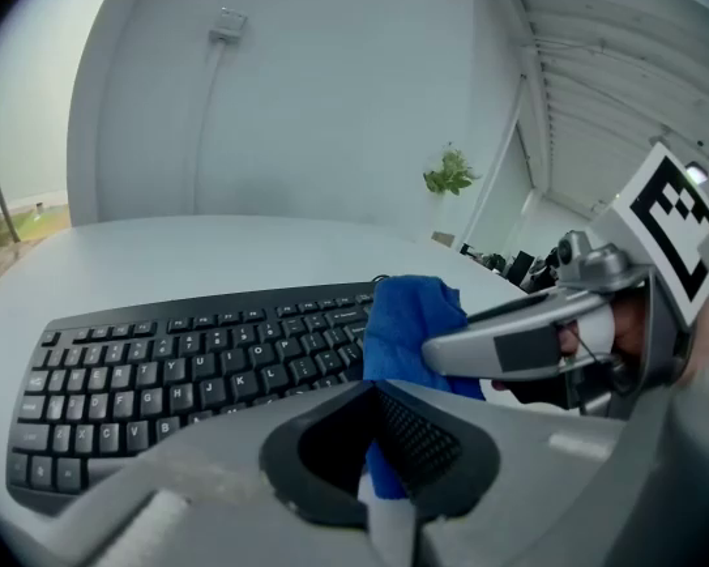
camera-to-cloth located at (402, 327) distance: 0.11 meters
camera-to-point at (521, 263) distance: 3.34 meters
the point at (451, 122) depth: 0.80 meters
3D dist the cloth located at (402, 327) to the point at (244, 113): 0.66 meters
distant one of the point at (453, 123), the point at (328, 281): the point at (453, 123)
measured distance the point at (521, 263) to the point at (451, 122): 3.97 meters
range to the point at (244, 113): 0.40 meters
